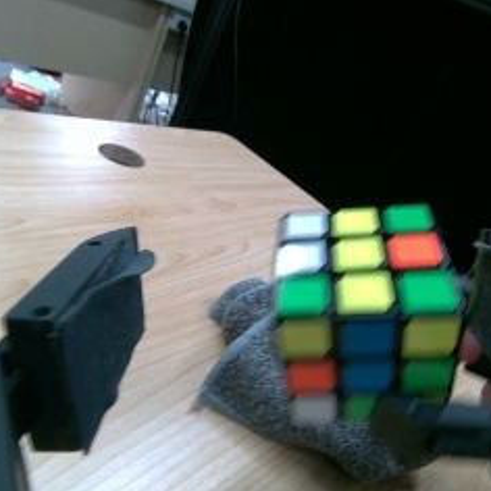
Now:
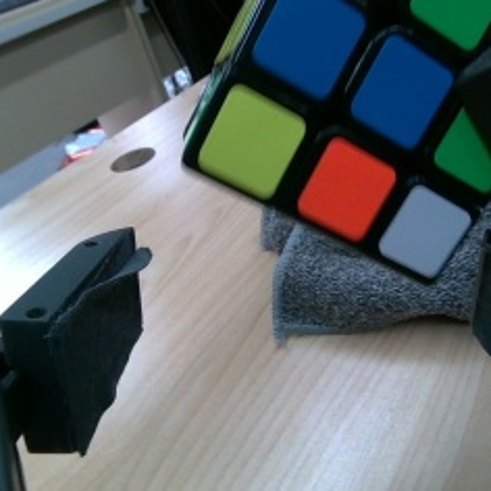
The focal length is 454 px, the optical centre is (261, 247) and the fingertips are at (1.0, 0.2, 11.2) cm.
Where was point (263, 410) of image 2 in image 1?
[159, 460]
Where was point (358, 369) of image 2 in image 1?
[251, 467]
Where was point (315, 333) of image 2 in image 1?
[228, 416]
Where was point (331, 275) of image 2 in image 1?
[274, 379]
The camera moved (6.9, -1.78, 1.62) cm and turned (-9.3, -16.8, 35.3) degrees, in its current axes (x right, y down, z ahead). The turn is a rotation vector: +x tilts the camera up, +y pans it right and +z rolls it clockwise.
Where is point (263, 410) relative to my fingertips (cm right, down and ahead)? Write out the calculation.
Same point in image 1: (159, 460)
Lens distortion: small
Corrected for the turn = (159, 460) rotated by (9.3, 16.8, -35.3) degrees = (401, 361)
Disparity in x = 401 - 263 = 138 px
Pixels from centre = 401 - 261 = 140 px
Depth = (focal length * move right - pixels from centre * move ahead) / disparity = (454 * 6.9 - 140 * 1.62) / 138 = (3132.6 - 226.8) / 138 = 2905.8 / 138 = 21.1 cm
Right of the camera = (x - centre x) * depth / focal length = (263 - 261) * 21.1 / 454 = 0.1 cm
Down from the camera = (y - centre y) * depth / focal length = (410 - 247) * 21.1 / 454 = 7.6 cm
From the fingertips = (right, down, depth) - fingertips = (0.1, 7.6, 21.1) - (1.0, 0.2, 11.2) = (-0.9, 7.4, 9.9) cm
Between the fingers? no
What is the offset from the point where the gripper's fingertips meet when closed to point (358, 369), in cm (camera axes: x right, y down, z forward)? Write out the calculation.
Same point in image 1: (251, 467)
Lens distortion: small
Corrected for the turn = (251, 467) rotated by (9.3, 16.8, -35.3) degrees = (487, 324)
Disparity in x = 487 - 358 = 129 px
Pixels from centre = 487 - 261 = 226 px
Depth = (focal length * move right - pixels from centre * move ahead) / disparity = (454 * 6.9 - 226 * 1.62) / 129 = (3132.6 - 366.12) / 129 = 2766.48 / 129 = 21.4 cm
Right of the camera = (x - centre x) * depth / focal length = (358 - 261) * 21.4 / 454 = 4.6 cm
Down from the camera = (y - centre y) * depth / focal length = (369 - 247) * 21.4 / 454 = 5.8 cm
From the fingertips = (right, down, depth) - fingertips = (4.6, 5.8, 21.4) - (1.0, 0.2, 11.2) = (3.6, 5.6, 10.2) cm
Between the fingers? no
